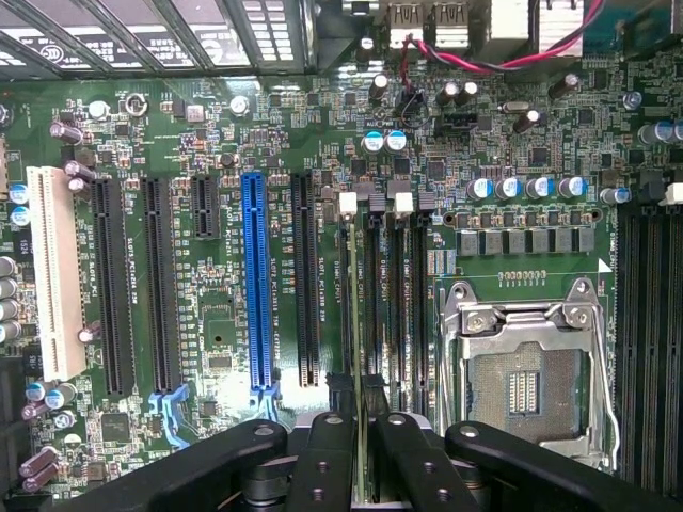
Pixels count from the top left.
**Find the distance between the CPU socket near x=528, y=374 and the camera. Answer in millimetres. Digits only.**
188

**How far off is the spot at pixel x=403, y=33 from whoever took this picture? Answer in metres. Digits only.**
0.162

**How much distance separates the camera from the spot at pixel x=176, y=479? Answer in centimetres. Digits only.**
7.3

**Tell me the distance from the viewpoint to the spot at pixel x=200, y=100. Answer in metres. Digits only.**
0.177

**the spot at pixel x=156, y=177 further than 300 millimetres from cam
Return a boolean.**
false

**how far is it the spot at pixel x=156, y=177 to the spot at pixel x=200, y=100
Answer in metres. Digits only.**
0.037

